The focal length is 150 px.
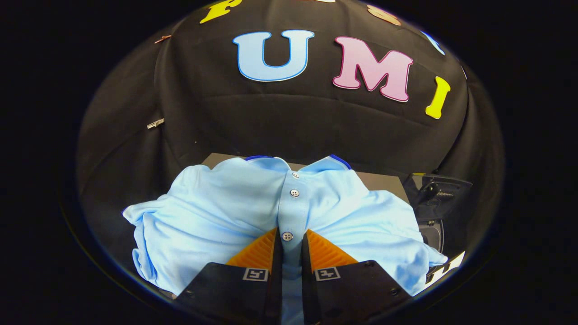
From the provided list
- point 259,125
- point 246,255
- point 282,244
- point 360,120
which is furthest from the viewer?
point 259,125

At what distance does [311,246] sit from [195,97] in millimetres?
833

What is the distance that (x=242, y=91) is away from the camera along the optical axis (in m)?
0.54

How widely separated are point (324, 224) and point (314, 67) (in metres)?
0.60

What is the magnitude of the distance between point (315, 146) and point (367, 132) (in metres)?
0.26

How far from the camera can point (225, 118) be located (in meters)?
0.64

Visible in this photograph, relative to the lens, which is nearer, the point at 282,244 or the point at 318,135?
the point at 282,244

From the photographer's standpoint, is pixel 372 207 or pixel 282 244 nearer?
pixel 282 244

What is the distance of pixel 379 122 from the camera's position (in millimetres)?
562

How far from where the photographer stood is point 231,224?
0.447 ft

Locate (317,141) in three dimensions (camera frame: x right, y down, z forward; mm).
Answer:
(118, -150, 677)

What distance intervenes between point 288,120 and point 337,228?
0.58 metres

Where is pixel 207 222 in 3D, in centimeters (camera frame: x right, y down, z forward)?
(-9.1, 6.6, 13.1)

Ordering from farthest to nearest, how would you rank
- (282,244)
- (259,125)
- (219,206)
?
(259,125), (219,206), (282,244)

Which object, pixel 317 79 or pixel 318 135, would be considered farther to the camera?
pixel 318 135

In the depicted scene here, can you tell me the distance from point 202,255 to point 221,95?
2.310 ft

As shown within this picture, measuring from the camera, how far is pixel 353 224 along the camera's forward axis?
136mm

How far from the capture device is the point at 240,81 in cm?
50.0

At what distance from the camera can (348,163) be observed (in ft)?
2.44

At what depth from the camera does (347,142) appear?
0.66 meters

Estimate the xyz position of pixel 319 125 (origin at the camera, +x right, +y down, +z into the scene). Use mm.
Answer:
(119, -222, 622)

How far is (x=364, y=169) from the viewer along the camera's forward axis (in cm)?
75.5

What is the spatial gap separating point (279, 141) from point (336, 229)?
0.62 meters
